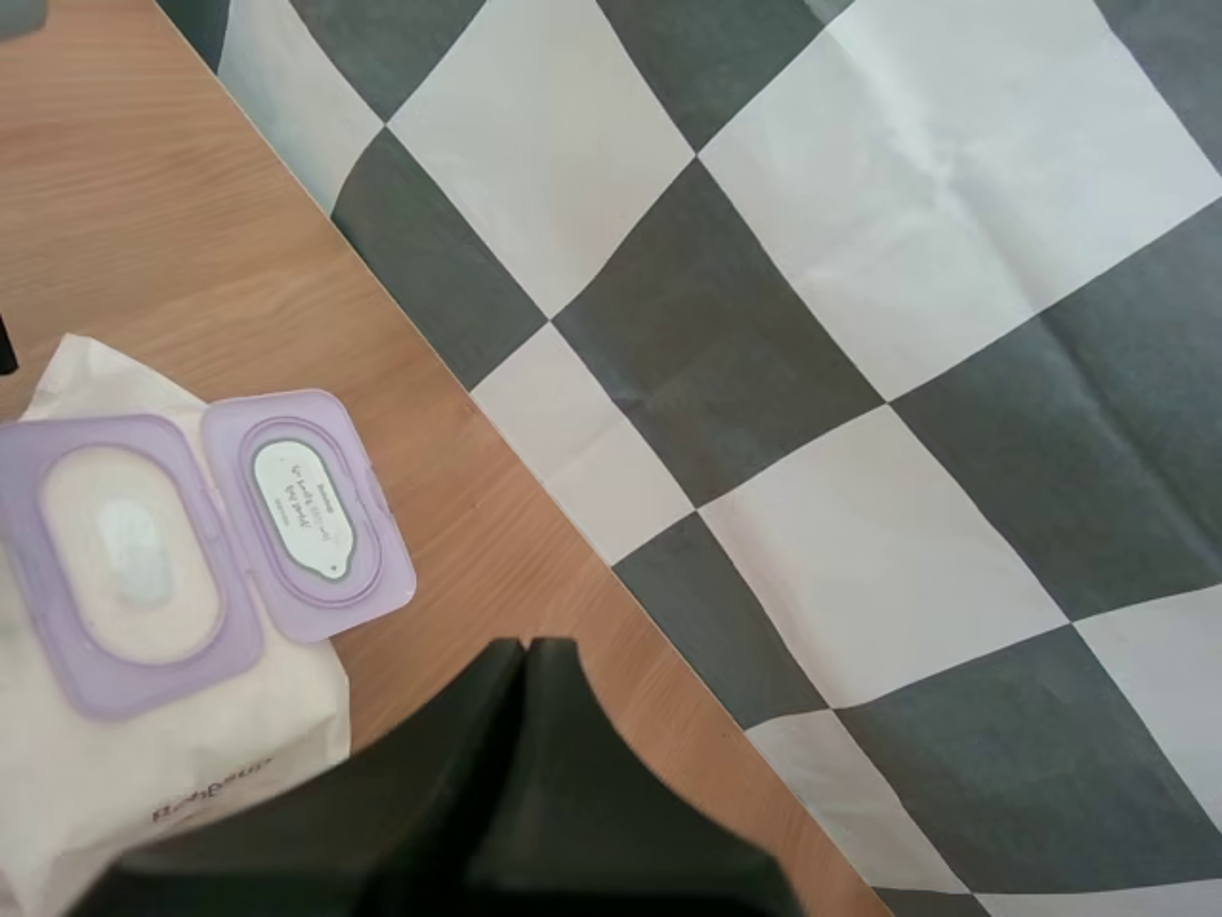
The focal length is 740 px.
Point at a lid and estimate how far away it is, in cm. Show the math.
Pixel: (325, 553)
Opposite edges: (260, 395), (354, 625)
Size in the image = sqrt((354 - 260)**2 + (625 - 395)**2) = 248 px
True size ~ 11.0 cm
Depth = focal length * true size / size in the image = 740 * 11.0 / 248 = 32.8 cm
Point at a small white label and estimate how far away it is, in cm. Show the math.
Pixel: (298, 495)
Opposite edges: (276, 441), (337, 579)
Size in the image = sqrt((337 - 276)**2 + (579 - 441)**2) = 151 px
True size ~ 6.7 cm
Depth = focal length * true size / size in the image = 740 * 6.7 / 151 = 32.8 cm
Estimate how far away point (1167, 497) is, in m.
0.328
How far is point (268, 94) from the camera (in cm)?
48.8
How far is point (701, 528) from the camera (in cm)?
48.4
